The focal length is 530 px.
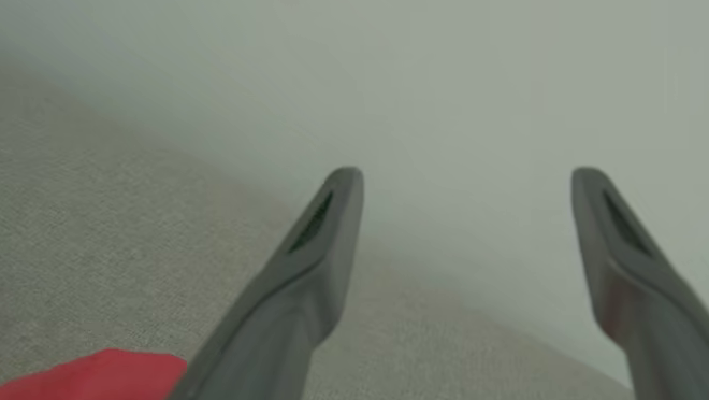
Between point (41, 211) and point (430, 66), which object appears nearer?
point (41, 211)

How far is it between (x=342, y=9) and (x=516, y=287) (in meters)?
0.36

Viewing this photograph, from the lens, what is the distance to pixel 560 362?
438 mm

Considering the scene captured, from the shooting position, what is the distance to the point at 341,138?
582mm

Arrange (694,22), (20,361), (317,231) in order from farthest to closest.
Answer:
(694,22) → (20,361) → (317,231)

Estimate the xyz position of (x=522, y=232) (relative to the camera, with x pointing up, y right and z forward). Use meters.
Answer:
(-0.037, 0.185, 0.561)

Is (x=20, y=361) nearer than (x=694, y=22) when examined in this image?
Yes

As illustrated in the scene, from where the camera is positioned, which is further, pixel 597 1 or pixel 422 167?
pixel 422 167

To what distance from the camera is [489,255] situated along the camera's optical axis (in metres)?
0.59

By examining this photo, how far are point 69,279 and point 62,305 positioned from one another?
0.02 metres

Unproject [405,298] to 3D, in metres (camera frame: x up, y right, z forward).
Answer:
(-0.078, 0.042, 0.427)

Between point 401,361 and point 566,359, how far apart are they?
6.79 inches

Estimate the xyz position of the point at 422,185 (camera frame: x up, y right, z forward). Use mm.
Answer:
(16, 75, 575)

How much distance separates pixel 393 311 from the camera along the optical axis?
409mm

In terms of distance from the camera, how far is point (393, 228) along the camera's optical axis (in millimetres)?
611

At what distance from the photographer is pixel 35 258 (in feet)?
1.09

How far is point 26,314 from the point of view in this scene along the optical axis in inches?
12.00

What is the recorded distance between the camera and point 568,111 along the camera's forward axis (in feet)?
1.60

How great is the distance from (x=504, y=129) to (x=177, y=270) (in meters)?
0.32

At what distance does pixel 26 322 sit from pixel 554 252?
0.46 m

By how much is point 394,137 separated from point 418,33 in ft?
0.37

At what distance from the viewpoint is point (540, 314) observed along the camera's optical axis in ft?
1.96

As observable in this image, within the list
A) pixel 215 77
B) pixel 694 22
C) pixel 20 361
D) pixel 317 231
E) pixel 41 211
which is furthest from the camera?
pixel 215 77
